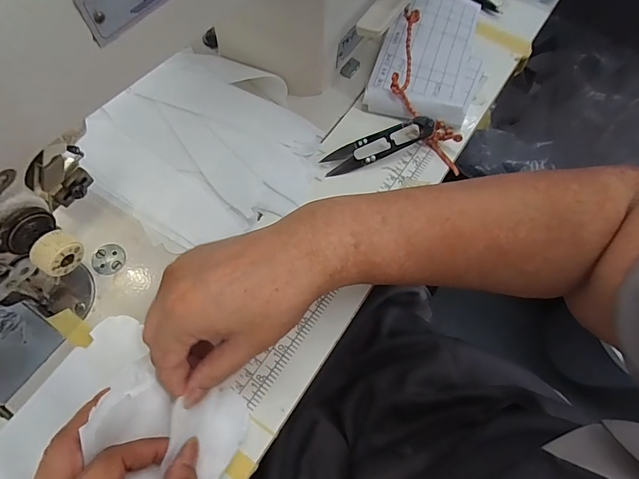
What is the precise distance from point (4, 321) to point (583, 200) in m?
0.394

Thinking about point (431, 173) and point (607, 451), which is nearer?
point (607, 451)

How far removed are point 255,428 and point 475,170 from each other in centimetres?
50.6

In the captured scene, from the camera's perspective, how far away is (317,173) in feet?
1.167

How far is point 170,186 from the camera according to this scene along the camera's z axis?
340 millimetres

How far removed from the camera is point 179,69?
372 millimetres

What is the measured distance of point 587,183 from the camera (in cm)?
25.1

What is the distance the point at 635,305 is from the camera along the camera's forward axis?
0.227m

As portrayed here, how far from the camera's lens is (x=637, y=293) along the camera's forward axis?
227 millimetres

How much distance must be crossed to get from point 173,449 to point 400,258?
177mm

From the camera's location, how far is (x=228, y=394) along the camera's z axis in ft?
0.933

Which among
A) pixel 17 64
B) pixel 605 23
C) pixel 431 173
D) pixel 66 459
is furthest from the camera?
pixel 605 23

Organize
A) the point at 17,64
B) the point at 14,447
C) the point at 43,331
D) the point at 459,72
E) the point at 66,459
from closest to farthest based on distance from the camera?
1. the point at 17,64
2. the point at 66,459
3. the point at 14,447
4. the point at 43,331
5. the point at 459,72

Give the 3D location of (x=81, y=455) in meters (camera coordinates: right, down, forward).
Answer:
(-0.131, 0.119, 0.230)

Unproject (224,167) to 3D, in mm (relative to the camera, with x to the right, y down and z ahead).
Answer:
(-78, -59, 345)

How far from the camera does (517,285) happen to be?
27.0cm

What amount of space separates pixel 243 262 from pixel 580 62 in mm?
701

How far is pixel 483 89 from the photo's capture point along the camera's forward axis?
1.303ft

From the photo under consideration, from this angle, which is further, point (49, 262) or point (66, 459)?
point (66, 459)

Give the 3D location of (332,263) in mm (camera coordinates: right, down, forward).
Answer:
(7, 13, 232)

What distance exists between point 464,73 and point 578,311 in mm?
242

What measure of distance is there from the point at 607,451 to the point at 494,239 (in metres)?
0.130

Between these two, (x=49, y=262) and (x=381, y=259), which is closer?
(x=49, y=262)
